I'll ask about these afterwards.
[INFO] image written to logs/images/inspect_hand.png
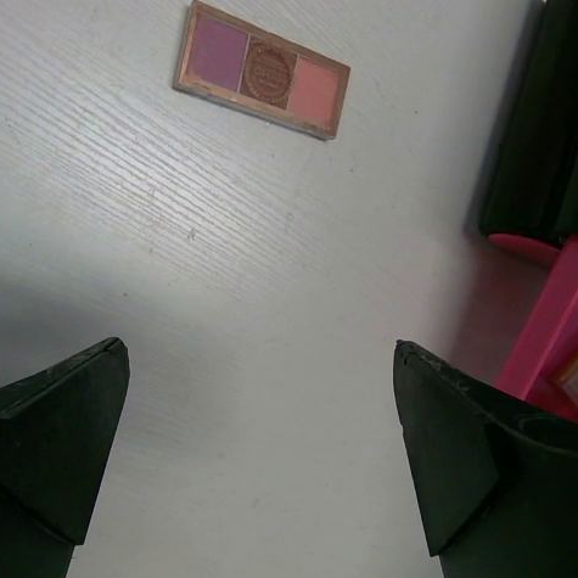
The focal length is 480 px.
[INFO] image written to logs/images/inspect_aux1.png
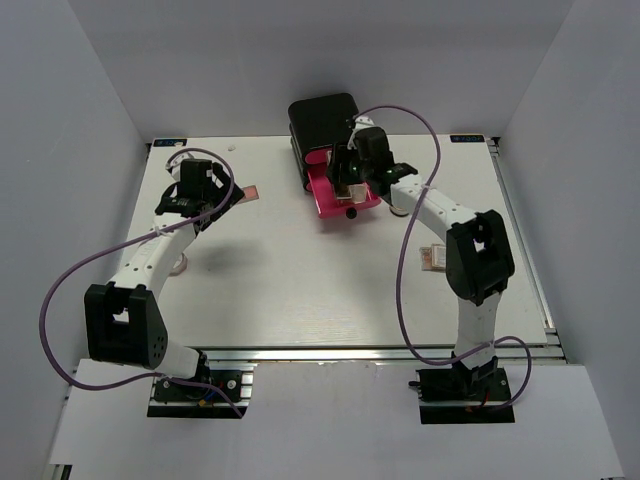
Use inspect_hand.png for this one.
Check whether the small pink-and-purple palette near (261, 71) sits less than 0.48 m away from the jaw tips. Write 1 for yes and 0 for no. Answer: 1
